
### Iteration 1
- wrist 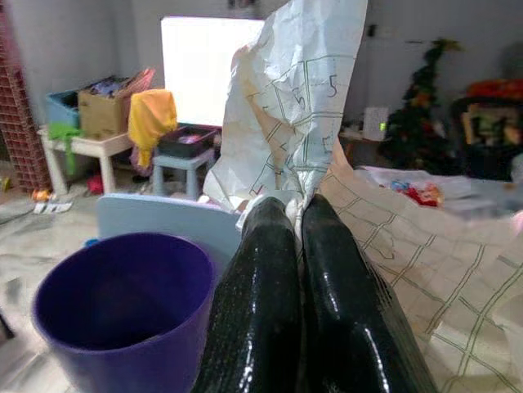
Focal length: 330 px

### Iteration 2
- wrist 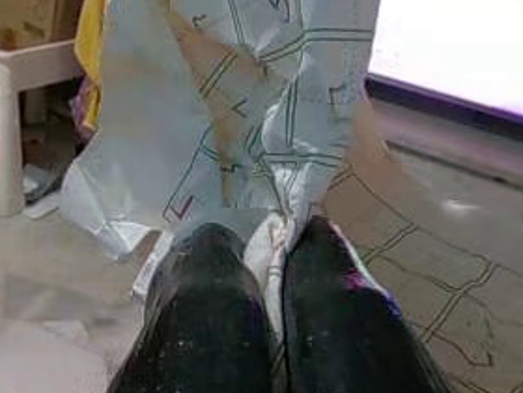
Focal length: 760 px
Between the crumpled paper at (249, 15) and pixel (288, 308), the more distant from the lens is the crumpled paper at (249, 15).
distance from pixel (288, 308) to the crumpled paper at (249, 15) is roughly 5.5 cm
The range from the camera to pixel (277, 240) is 9.3 cm.
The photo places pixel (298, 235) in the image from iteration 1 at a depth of 7.7 cm.
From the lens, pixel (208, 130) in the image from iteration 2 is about 12.6 cm away.
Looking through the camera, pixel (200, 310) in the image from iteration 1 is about 48.6 cm away.
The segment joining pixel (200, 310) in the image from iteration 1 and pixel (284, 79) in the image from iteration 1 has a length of 44.2 cm.
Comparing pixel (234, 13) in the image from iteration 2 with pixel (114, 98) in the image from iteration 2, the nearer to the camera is pixel (234, 13) in the image from iteration 2.
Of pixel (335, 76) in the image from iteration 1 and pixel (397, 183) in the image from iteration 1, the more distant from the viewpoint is pixel (397, 183) in the image from iteration 1.
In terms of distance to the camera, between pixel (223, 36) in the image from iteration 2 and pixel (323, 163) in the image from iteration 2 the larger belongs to pixel (223, 36) in the image from iteration 2.
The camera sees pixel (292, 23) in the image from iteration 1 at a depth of 10.1 cm.
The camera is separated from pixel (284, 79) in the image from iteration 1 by 10.7 cm.
